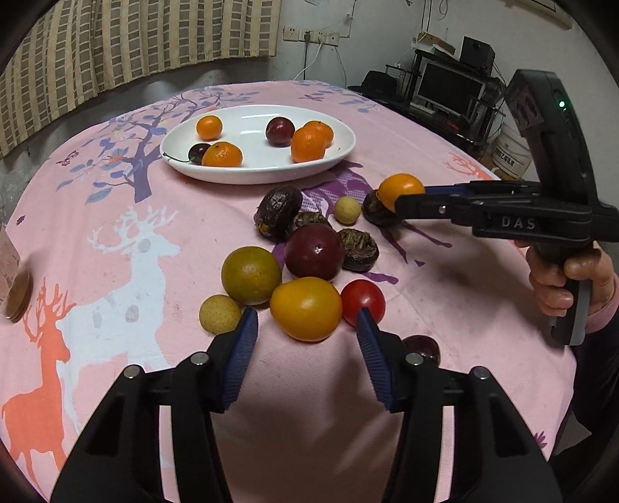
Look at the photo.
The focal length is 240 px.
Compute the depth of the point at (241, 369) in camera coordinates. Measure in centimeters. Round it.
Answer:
It's 8cm away.
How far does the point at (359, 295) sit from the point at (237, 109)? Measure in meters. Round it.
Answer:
Straight line: 0.37m.
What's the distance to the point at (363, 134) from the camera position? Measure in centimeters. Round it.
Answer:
36cm or so.
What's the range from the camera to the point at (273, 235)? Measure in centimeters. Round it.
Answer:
Around 18cm.
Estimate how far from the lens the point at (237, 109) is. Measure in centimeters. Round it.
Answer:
I'd estimate 34cm.
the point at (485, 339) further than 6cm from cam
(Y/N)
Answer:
Y
